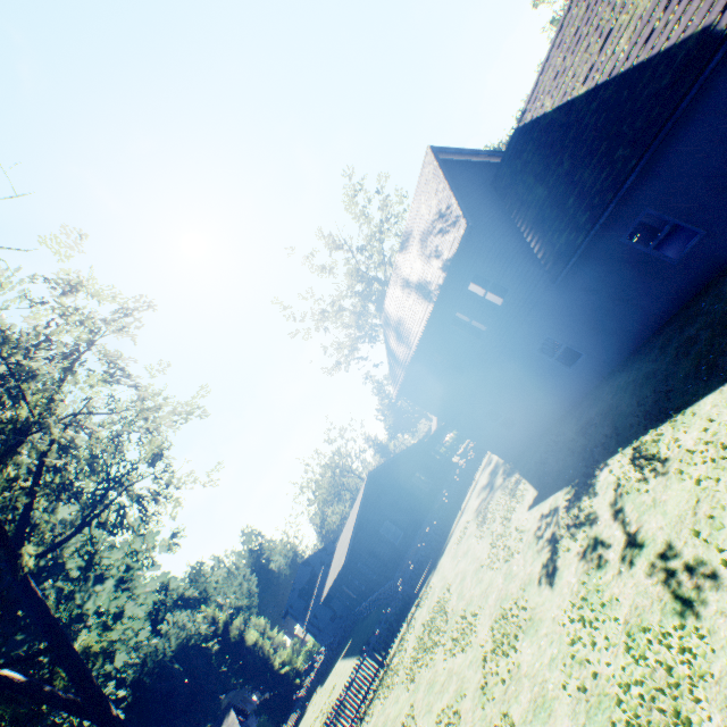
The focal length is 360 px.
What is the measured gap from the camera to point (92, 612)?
13906mm

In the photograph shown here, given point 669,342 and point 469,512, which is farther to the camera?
point 469,512

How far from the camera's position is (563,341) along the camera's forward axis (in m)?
13.6

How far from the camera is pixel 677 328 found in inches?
404

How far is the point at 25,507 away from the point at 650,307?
1946 cm

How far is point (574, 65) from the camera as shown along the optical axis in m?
11.7

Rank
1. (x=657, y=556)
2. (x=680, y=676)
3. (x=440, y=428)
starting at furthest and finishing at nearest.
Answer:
(x=440, y=428) > (x=657, y=556) > (x=680, y=676)

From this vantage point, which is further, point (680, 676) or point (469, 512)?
point (469, 512)

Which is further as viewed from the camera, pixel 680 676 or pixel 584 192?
pixel 584 192

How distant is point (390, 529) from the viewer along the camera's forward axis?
46.9 metres

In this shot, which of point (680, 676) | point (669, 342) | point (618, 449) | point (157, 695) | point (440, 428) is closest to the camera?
point (680, 676)

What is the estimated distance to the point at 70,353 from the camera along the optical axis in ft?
33.6

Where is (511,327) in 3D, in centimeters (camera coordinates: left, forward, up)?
(-590, 1446, 142)

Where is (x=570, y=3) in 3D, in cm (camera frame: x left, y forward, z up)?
(-683, 1197, 1184)

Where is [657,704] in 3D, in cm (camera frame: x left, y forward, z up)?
(-370, 458, -430)

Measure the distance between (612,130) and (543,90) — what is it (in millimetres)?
4583

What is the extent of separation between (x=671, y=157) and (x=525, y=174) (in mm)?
5546

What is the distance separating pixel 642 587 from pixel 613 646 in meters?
1.02

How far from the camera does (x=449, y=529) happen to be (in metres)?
23.5

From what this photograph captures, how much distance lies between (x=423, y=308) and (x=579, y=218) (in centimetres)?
717

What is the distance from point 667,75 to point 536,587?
41.9 ft

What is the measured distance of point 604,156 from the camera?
1036 centimetres

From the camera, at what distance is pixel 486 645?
31.6 ft
